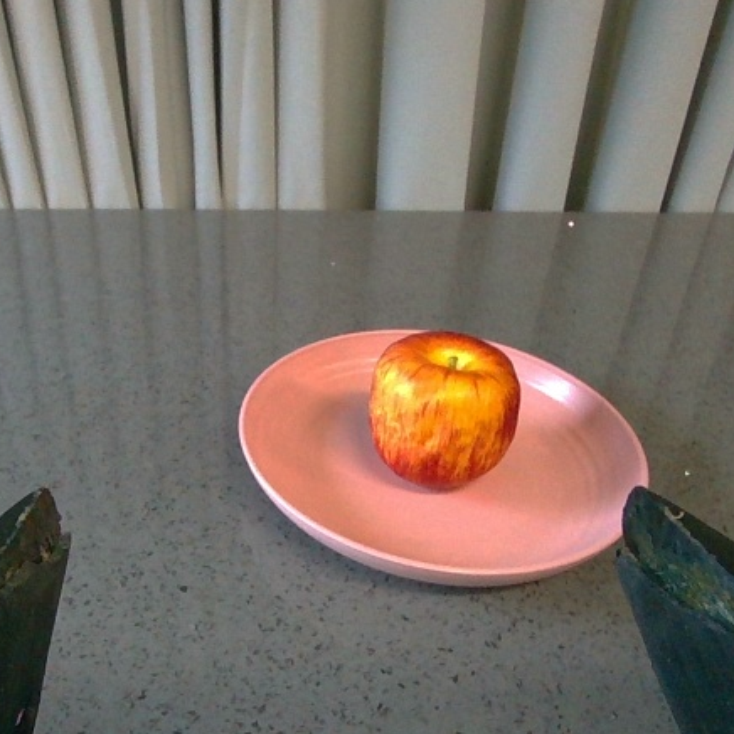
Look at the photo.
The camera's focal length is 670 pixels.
Operator: To get my fingers lined up with the apple at (443, 388), which way and how far do I move sideways?
A: 67 mm right
B: 67 mm left
Robot: A
Operator: fingertip offset to the plate at (541, 514) in gripper frame?
A: 117 mm left / 149 mm up / 154 mm forward
B: 117 mm left / 149 mm down / 154 mm forward
C: 117 mm right / 149 mm down / 154 mm forward
D: 117 mm right / 149 mm up / 154 mm forward
Robot: C
Operator: how much further forward from the gripper tips to the apple at (443, 388)
A: 303 mm
B: 168 mm
Robot: B
